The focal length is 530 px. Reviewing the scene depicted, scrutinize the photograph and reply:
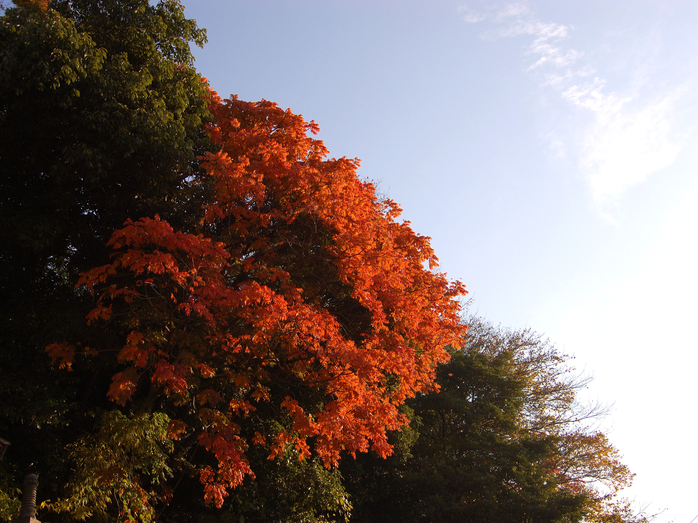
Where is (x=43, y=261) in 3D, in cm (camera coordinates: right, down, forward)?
(-597, 0, 1052)

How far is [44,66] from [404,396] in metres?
9.71

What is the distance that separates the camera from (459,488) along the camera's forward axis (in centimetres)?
1638

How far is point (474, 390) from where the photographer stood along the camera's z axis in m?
19.1

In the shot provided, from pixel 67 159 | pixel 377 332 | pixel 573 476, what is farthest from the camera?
pixel 573 476

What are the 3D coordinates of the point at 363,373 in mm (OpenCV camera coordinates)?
(274, 2113, 10106)

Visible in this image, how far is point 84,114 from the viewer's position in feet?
30.1

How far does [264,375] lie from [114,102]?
5.87 metres

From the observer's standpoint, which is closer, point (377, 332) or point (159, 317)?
point (159, 317)

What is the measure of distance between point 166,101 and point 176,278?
12.9ft

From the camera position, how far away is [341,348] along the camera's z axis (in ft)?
33.2

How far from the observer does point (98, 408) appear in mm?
9804

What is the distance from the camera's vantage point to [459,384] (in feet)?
62.7

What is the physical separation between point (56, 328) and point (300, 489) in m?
6.57

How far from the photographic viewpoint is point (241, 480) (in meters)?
10.2

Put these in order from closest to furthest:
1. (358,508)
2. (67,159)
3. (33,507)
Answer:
(33,507), (67,159), (358,508)

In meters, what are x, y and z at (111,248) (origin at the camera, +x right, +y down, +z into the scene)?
(-4.66, -0.26, 10.54)

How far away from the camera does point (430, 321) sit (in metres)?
12.9

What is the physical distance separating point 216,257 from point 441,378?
11921 millimetres

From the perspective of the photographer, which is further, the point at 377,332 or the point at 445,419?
the point at 445,419

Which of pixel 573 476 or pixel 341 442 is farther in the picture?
pixel 573 476

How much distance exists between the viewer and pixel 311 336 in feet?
33.5

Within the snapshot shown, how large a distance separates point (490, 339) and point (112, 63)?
20264 mm
